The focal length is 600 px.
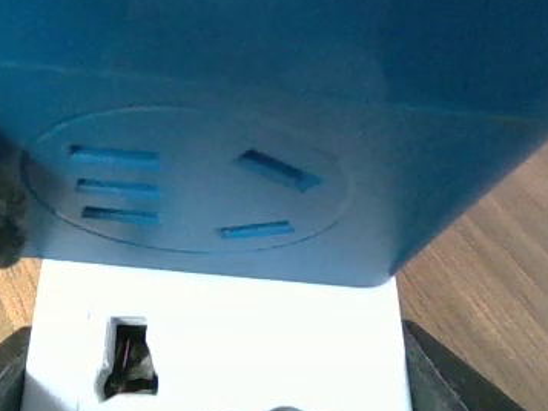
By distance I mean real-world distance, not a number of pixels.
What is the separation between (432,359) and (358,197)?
0.032 metres

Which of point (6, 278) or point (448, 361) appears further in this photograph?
point (6, 278)

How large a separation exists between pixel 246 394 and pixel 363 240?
0.083 feet

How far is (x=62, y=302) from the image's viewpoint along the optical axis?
3.10 inches

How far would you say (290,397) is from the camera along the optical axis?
77 millimetres

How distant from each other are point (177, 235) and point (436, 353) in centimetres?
3.7

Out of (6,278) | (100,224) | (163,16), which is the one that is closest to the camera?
(163,16)

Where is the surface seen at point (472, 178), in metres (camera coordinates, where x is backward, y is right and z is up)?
(-0.053, 0.017, 0.002)

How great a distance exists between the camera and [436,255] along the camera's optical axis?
0.120 meters

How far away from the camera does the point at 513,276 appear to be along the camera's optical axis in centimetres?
11.9

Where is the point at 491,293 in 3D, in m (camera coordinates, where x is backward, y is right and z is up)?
(-0.118, 0.040, -0.016)

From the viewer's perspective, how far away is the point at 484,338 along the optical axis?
0.375ft

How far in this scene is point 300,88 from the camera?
0.042 meters

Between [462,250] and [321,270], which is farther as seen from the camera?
[462,250]

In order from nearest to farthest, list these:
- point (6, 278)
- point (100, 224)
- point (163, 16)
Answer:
point (163, 16) < point (100, 224) < point (6, 278)

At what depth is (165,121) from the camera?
0.047 m

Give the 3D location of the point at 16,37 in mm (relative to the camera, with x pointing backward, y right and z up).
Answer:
(-39, -18, 11)

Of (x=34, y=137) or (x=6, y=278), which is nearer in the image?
(x=34, y=137)

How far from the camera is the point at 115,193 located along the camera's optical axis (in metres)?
0.060

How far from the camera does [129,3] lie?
0.035 meters
